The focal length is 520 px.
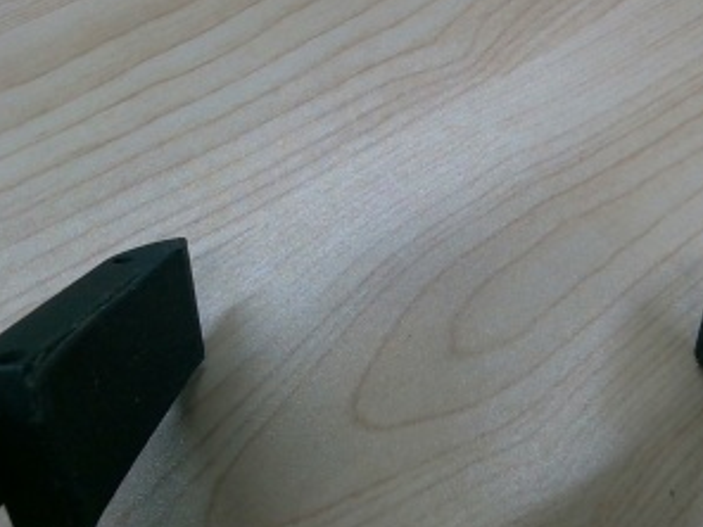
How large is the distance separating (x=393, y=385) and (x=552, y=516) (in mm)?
34

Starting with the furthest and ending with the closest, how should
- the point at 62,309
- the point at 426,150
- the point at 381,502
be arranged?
the point at 426,150, the point at 381,502, the point at 62,309

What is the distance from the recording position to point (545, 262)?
0.10 m

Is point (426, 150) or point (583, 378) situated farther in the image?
point (426, 150)

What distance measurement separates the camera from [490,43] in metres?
0.12

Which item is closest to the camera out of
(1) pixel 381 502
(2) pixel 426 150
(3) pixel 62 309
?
(3) pixel 62 309

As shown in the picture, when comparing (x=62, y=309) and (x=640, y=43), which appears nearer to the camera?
(x=62, y=309)

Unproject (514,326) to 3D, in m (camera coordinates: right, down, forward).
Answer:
(0.031, 0.012, 0.096)

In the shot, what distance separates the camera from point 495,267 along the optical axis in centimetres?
10.1

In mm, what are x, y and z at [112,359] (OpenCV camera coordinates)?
(-29, 12, 67)

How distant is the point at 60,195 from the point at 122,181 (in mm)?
13

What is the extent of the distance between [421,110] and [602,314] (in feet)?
0.20

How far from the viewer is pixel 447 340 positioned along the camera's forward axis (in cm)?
9.6

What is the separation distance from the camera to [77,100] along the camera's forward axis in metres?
0.13

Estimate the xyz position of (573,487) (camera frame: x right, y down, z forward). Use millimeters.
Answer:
(38, 38, 84)

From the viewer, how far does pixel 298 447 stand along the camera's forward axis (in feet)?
0.30

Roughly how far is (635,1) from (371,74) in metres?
0.07

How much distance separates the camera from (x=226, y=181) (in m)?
0.11

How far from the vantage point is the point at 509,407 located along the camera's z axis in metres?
0.09

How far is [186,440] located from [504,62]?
107 mm

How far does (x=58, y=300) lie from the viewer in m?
0.07

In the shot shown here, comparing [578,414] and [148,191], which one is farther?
[148,191]
